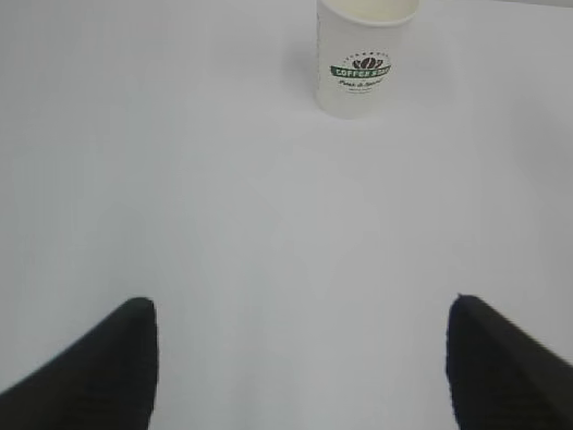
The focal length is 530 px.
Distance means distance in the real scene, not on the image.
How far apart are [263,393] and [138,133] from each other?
0.836 feet

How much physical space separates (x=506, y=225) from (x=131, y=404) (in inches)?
15.92

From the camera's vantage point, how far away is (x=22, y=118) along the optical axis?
47.8 cm

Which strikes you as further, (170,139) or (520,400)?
(170,139)

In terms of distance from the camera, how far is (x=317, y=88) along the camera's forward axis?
1.682ft

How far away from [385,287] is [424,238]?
59 millimetres

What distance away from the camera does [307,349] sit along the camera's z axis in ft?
1.20

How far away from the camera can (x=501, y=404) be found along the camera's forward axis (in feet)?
0.30

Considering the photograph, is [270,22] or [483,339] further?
[270,22]

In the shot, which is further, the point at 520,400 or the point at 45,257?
the point at 45,257

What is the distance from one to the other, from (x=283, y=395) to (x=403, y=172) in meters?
0.22

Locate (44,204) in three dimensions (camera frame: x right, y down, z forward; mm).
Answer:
(-189, -9, 423)

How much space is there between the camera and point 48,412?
0.07 m

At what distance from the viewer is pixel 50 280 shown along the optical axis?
15.15 inches

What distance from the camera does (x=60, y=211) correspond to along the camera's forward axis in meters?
0.42

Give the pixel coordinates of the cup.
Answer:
(364, 39)

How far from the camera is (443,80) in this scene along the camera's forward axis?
556mm

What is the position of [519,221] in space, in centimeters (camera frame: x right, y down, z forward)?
(19.3, 0.5, 44.6)
